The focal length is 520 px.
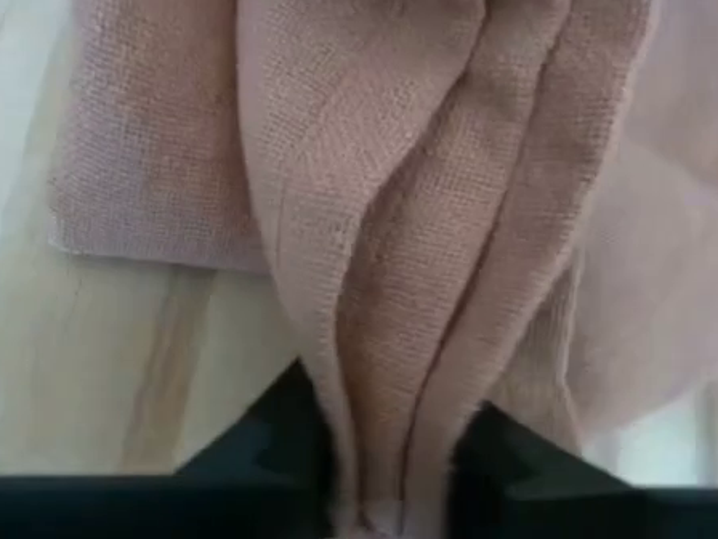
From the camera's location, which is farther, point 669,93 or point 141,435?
point 669,93

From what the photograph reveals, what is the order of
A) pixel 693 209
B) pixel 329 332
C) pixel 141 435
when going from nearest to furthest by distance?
pixel 329 332, pixel 141 435, pixel 693 209

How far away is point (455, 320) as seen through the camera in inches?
3.18

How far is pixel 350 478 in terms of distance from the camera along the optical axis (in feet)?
0.259

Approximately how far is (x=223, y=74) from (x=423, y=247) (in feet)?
0.176

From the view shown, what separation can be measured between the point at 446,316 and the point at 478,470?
0.022m

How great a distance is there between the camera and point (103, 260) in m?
0.105

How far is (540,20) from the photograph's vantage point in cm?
8.0

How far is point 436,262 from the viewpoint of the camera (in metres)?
0.080

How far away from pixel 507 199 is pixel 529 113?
0.013 meters

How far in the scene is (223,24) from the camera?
0.325ft

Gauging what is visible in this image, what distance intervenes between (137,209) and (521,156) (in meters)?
0.070

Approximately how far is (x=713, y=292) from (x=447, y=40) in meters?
0.119

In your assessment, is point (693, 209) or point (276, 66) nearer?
point (276, 66)

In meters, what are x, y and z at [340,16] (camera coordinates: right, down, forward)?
(-0.003, -0.040, 0.082)

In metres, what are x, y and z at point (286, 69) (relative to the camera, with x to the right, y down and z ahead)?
(-0.012, -0.032, 0.082)

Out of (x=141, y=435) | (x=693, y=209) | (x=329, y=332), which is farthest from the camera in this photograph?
(x=693, y=209)

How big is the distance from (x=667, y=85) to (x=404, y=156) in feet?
0.386

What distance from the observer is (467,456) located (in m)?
0.071

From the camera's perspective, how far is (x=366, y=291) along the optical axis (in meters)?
0.082

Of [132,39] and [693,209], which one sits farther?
[693,209]

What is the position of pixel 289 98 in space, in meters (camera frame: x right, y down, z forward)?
(-0.011, -0.027, 0.081)

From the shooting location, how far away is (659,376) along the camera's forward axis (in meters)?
0.148
